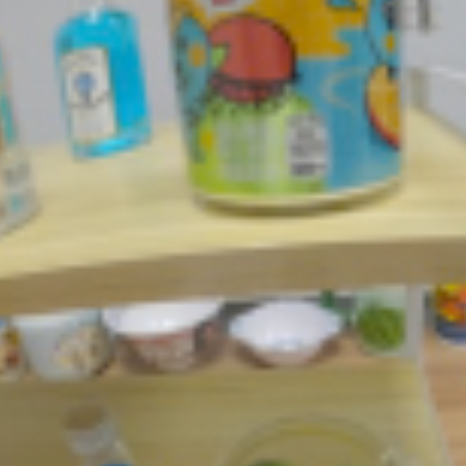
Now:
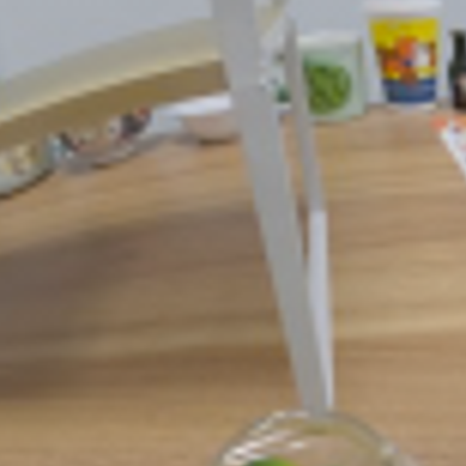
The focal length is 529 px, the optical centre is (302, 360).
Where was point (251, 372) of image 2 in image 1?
out of view
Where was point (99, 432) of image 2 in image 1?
out of view
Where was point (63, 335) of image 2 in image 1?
out of view
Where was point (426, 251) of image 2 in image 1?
out of view
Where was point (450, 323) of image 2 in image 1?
out of view
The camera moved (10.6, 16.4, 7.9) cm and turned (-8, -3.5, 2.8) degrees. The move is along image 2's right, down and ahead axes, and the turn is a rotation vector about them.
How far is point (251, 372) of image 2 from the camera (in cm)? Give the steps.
Match in image 1: out of view, so can't triangulate
Estimated depth ≈ 26.7 cm
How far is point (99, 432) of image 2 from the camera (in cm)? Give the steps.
Match in image 1: out of view, so can't triangulate
Estimated depth ≈ 25.1 cm
